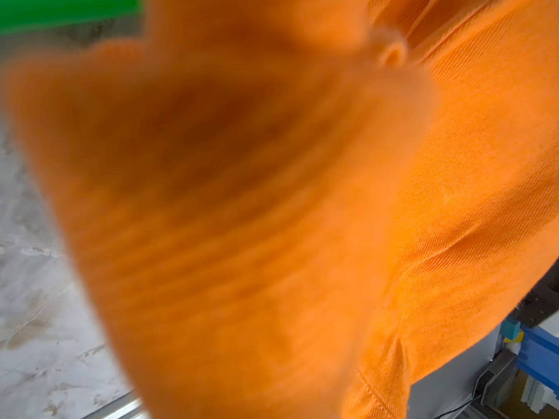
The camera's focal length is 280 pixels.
> Tell me the distance from the camera to the point at [520, 130]. Answer in cm. Reply in plain English.
Somewhere near 15.8 cm.
> Judging by depth only, is the point at [479, 98] nearer to the viewer than the point at [465, 236]? Yes or no?
Yes.
> I'm trying to figure out if the point at [19, 195] or the point at [483, 41] is closer to the camera. Which? Reply in plain English.
The point at [483, 41], I think.
